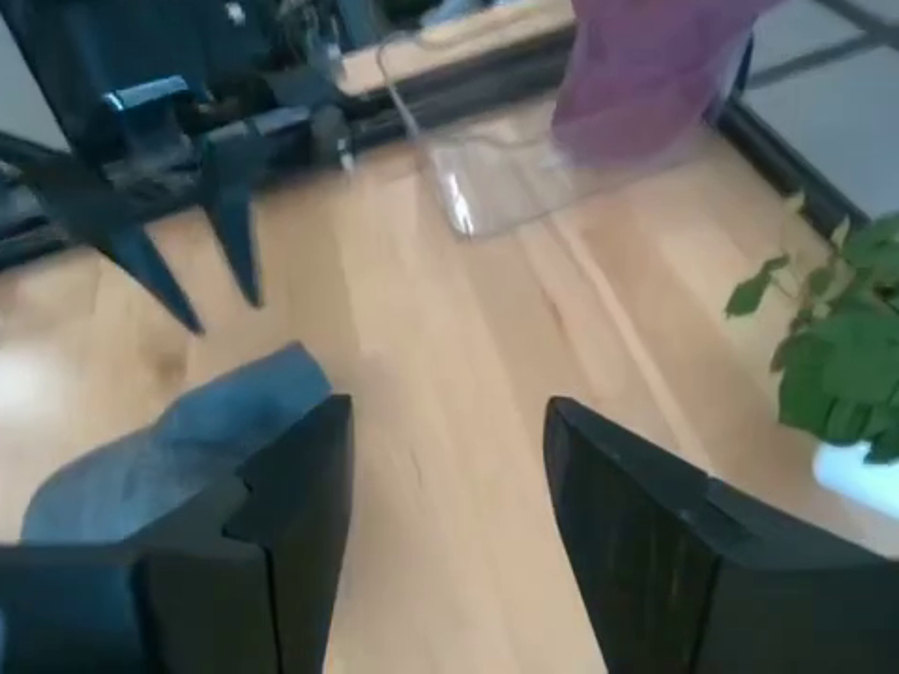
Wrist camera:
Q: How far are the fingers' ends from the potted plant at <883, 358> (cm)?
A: Approx. 22.4 centimetres.
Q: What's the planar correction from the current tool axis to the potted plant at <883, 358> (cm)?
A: Right 18.3 centimetres, down 3.6 centimetres.
